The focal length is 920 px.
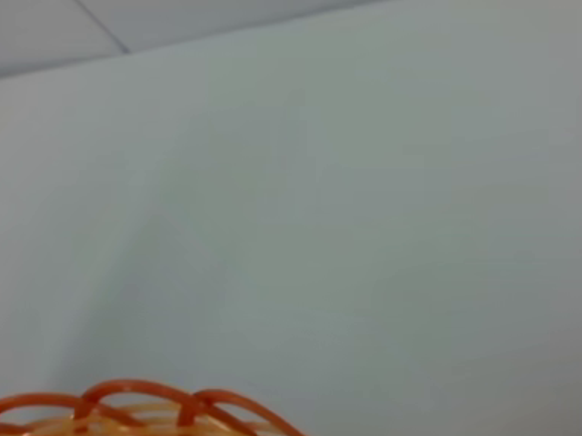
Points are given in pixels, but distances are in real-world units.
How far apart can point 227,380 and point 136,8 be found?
27.3 cm

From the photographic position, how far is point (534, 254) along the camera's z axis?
1.153 ft

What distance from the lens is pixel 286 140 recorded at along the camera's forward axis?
1.580 feet

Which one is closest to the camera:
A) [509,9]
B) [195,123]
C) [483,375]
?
[483,375]

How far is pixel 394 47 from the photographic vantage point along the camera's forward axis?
47.3cm

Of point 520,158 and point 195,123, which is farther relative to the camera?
point 195,123

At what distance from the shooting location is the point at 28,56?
0.678 m

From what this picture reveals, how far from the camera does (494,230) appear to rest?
14.52 inches

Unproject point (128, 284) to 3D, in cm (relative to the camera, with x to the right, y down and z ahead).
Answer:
(-8.7, 3.6, 49.0)

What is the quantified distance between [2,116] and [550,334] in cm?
50.3

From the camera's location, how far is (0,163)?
0.660 metres

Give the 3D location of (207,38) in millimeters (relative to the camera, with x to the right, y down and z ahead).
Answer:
(-52, -112, 584)

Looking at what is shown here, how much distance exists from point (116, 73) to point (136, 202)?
140 millimetres

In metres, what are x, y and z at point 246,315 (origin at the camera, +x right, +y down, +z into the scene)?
(-0.020, 0.045, 0.423)

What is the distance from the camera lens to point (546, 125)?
38.6 cm

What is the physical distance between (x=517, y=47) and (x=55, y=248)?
0.957ft

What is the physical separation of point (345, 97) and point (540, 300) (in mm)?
175

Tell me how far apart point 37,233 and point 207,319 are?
186 millimetres

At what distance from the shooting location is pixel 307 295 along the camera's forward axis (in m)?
0.407

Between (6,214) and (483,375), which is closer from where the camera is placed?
(483,375)

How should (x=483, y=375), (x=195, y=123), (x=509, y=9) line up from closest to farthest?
(x=483, y=375) < (x=509, y=9) < (x=195, y=123)

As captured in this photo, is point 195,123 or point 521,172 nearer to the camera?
point 521,172

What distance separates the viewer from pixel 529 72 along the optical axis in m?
0.409
